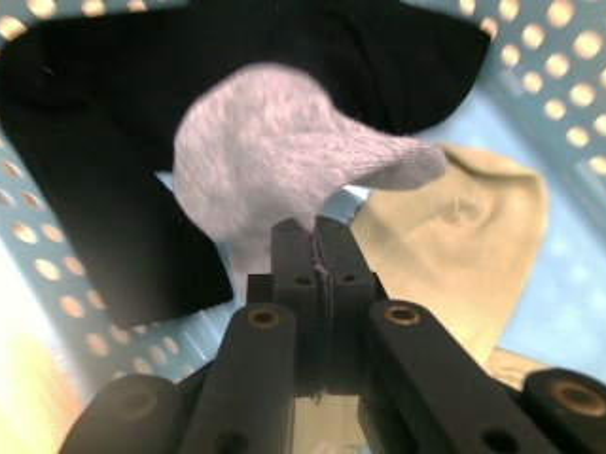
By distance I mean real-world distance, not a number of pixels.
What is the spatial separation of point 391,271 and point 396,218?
0.082ft

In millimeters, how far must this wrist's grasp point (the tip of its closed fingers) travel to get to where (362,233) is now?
87

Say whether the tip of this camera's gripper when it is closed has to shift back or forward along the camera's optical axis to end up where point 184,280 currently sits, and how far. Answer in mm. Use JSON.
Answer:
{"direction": "forward", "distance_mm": 67}

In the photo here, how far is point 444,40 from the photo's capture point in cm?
18.7

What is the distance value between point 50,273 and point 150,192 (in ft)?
0.215

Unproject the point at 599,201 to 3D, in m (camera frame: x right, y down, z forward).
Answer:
(0.130, -0.011, 0.192)

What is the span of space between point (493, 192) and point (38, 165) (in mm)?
198

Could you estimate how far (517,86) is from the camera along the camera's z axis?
0.188 metres

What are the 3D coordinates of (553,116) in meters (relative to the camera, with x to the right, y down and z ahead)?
(0.106, -0.047, 0.183)

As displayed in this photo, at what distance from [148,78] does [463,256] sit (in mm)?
169

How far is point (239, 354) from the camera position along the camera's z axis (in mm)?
61

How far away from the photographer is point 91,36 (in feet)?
0.564

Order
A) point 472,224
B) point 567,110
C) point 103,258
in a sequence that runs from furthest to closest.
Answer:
point 472,224 → point 567,110 → point 103,258

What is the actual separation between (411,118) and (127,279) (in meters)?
0.140

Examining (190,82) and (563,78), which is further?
(190,82)

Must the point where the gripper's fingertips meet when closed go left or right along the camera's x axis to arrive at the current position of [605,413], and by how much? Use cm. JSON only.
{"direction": "right", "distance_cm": 3.8}

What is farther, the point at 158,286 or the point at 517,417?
the point at 158,286

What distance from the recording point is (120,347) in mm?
138

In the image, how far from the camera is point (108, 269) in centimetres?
15.5

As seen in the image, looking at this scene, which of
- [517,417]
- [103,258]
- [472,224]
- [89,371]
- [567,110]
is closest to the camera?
[517,417]

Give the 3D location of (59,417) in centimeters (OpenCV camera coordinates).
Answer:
(-12.1, 9.5, 19.4)

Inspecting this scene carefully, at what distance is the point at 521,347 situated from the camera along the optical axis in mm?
198

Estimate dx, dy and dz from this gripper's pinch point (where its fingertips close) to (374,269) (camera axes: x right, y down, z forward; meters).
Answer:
(0.033, 0.013, 0.080)

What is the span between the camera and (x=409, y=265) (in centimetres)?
19.4

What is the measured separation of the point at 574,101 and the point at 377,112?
0.248 ft

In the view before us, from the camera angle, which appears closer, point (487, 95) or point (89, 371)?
point (89, 371)

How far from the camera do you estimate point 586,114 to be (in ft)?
0.558
